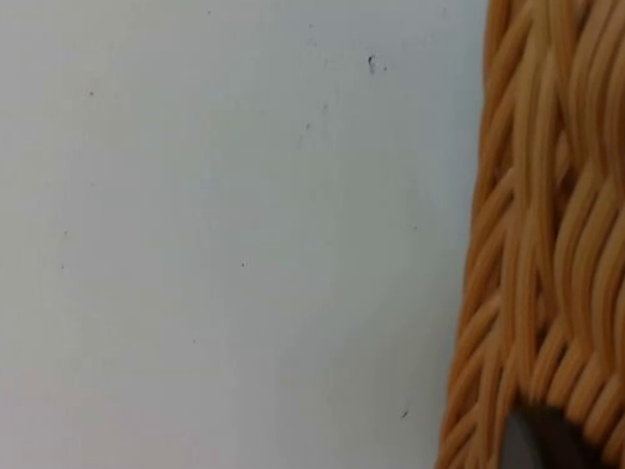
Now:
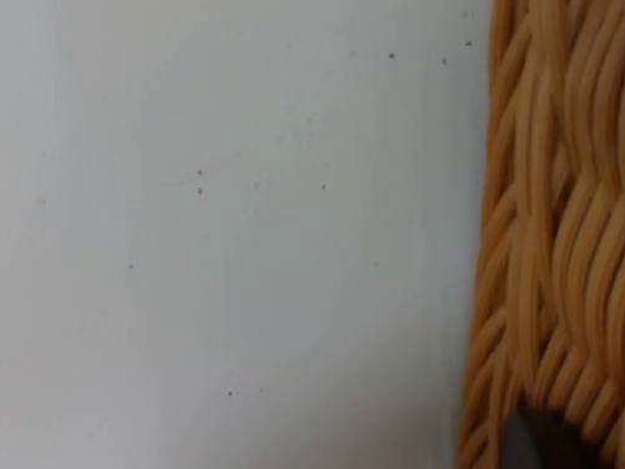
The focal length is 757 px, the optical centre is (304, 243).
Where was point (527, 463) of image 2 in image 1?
on the gripper
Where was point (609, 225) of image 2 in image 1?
moved
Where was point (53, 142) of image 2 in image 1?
out of view
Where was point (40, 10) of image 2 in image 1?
out of view
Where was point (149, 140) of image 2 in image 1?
out of view
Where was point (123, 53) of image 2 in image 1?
out of view
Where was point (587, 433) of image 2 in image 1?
on the gripper
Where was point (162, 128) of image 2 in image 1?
out of view
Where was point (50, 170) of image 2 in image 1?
out of view
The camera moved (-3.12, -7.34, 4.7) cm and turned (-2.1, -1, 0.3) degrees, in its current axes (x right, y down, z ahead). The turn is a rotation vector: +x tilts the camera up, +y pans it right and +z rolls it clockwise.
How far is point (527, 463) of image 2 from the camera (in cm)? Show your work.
Match in image 1: it moves with the camera, so can't triangulate
Depth by eye ≈ 10.2 cm
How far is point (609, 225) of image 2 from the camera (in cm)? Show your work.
Match in image 1: it moved, so can't triangulate
Depth by eye ≈ 10.7 cm
